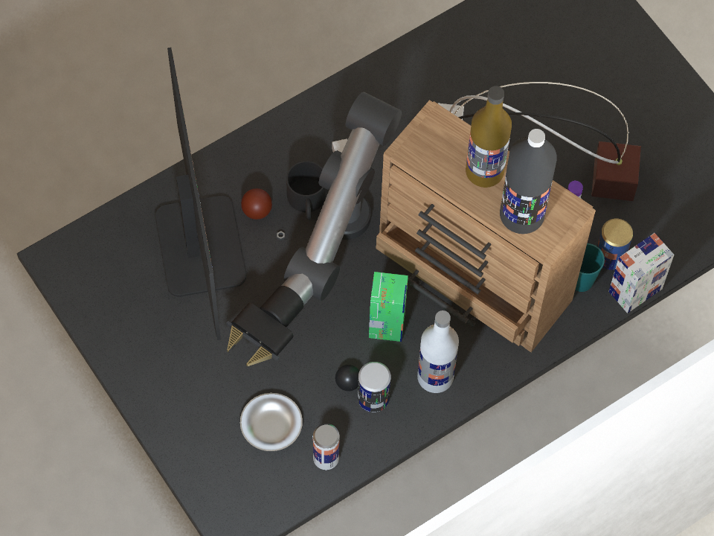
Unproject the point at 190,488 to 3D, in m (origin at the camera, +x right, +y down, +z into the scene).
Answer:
(-0.340, 0.449, 4.272)

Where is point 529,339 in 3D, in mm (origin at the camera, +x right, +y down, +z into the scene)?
(358, 149, 4367)

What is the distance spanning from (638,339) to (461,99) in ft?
4.117

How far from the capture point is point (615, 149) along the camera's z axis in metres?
4.527

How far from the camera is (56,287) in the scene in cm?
446.0

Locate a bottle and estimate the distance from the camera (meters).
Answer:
(438,355), 4.196 meters

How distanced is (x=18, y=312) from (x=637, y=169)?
172.9 centimetres

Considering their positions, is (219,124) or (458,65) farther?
(219,124)

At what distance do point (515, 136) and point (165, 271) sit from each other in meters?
0.831

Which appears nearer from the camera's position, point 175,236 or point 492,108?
point 492,108

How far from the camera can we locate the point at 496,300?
14.274ft

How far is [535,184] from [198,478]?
967 mm

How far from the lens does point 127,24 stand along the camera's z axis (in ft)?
18.811

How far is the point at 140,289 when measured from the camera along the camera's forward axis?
175.65 inches

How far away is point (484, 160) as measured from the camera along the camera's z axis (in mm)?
4001

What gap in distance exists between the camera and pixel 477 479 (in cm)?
518.5

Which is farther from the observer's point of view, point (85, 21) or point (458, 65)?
point (85, 21)

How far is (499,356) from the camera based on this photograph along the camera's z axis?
14.455 feet
